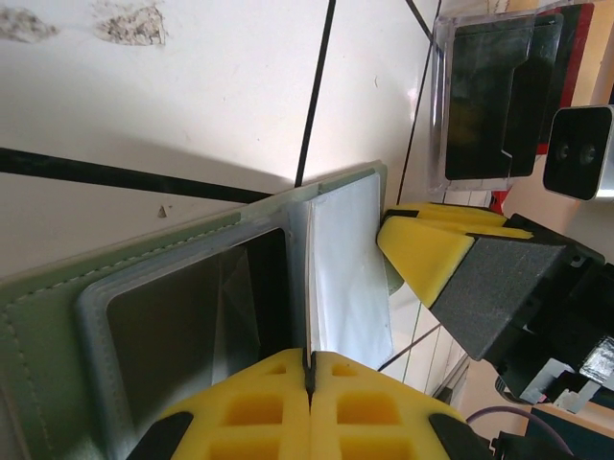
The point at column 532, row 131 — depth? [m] 0.225
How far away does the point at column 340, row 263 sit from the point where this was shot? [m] 0.157
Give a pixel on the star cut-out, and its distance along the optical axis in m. not found
